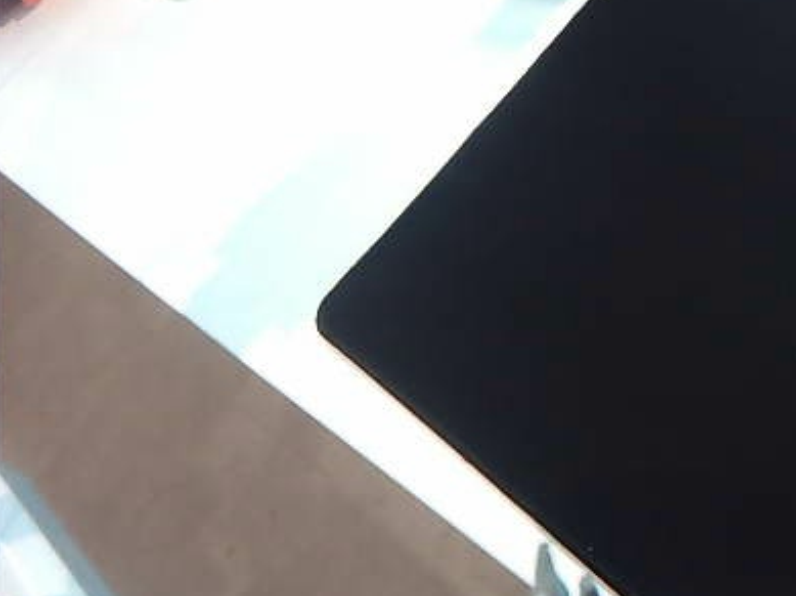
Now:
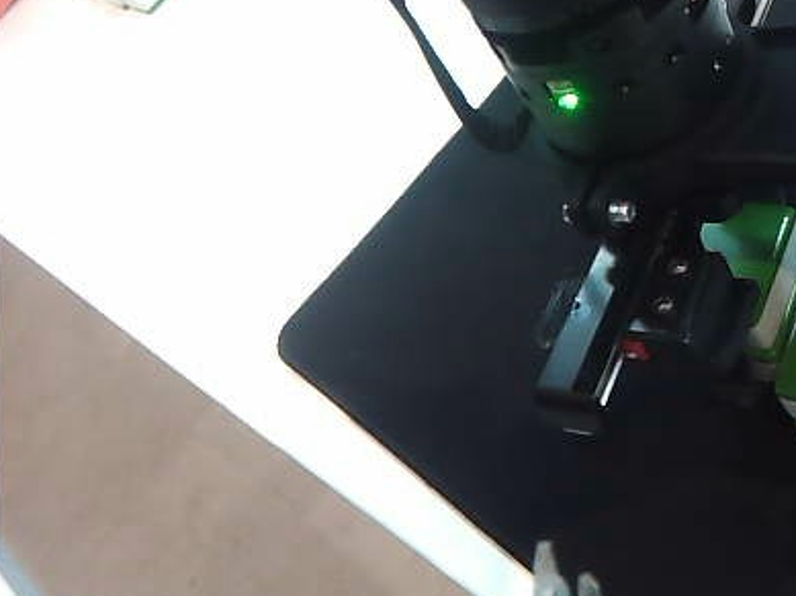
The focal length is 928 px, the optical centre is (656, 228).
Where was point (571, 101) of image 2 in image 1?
moved
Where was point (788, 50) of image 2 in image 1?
moved
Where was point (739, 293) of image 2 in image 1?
moved
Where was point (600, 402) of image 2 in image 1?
moved
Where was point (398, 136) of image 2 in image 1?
[434, 112]
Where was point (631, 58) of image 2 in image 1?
moved
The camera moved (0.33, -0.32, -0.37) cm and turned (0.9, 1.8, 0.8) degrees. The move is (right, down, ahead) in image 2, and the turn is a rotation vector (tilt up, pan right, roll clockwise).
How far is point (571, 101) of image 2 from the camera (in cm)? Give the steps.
Match in image 1: it moved, so can't triangulate
Depth ≈ 21.9 cm
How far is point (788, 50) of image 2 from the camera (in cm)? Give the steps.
Match in image 1: it moved, so can't triangulate
Depth ≈ 23.7 cm
